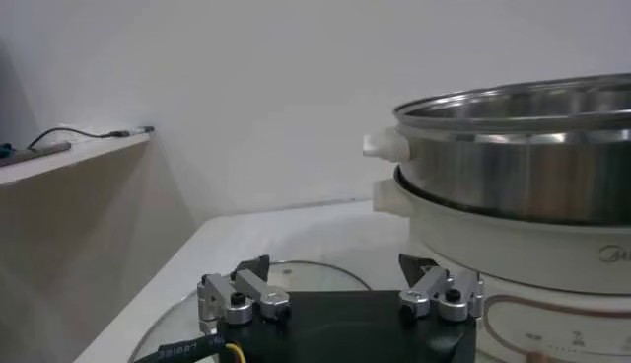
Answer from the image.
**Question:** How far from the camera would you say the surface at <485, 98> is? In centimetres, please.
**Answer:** The surface at <485, 98> sits about 42.8 centimetres away.

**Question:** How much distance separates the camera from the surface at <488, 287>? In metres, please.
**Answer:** 0.265 metres, roughly.

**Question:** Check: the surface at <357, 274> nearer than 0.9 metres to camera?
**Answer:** yes

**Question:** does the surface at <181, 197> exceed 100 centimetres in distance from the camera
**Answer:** no

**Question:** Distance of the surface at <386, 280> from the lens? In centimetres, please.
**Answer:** 43.0 centimetres or so.

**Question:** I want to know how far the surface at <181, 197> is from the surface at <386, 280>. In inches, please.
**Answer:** Roughly 20.2 inches.

